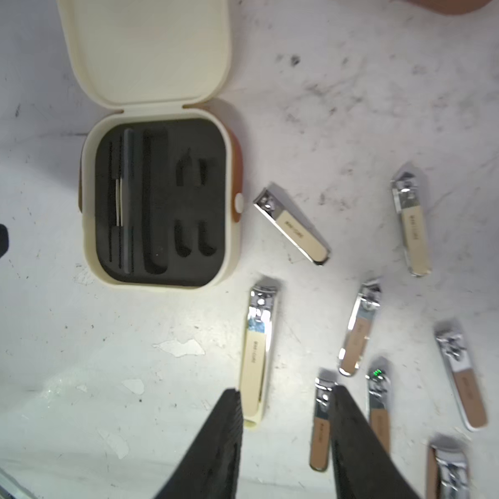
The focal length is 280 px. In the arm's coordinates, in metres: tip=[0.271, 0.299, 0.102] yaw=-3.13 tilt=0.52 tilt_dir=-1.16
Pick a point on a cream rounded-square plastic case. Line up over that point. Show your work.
Cream rounded-square plastic case: at (150, 53)
Going straight down, the gripper lands at: (313, 332)
Gap right in the image ≈ -0.097 m
Gap up in the image ≈ 0.160 m
Image right, in the arm's axes = (cos(yaw), sin(yaw)) = (cos(-3.13), sin(-3.13)) = (-1.000, -0.012)
Image up, in the arm's axes = (-sin(yaw), cos(yaw)) = (0.012, -1.000)
Move = gap right × image right + gap up × image up = -0.097 × (-1.000, -0.012) + 0.160 × (0.012, -1.000) = (0.099, -0.159) m
Target = tip + move = (0.271, 0.299) + (0.099, -0.159) = (0.370, 0.140) m
Length of the move = √(0.099² + (-0.159)²) = 0.187 m
Lined up before the move (within 0.02 m)? 0.187 ≥ 0.02, so no
